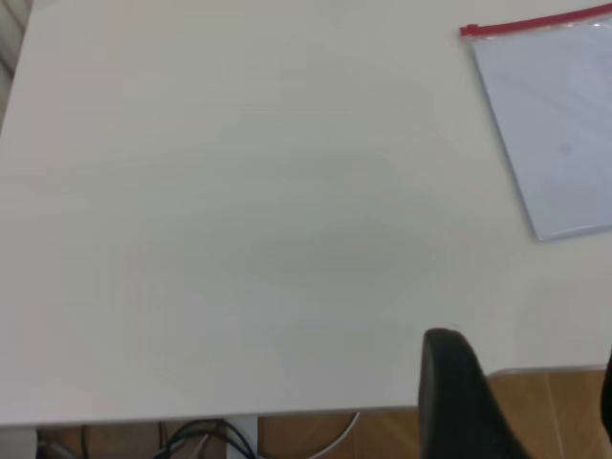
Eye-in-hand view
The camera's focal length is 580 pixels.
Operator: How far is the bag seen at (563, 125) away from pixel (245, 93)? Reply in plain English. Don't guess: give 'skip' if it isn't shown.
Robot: In the real scene, the bag seen at (563, 125) and pixel (245, 93) are separated by 0.301 m, point to point.
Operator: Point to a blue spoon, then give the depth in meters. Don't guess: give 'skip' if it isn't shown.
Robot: skip
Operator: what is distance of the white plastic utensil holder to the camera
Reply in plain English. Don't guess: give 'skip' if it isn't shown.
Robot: skip
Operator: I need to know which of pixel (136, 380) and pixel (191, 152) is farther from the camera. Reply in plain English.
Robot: Out of pixel (136, 380) and pixel (191, 152), the one further from the camera is pixel (191, 152).
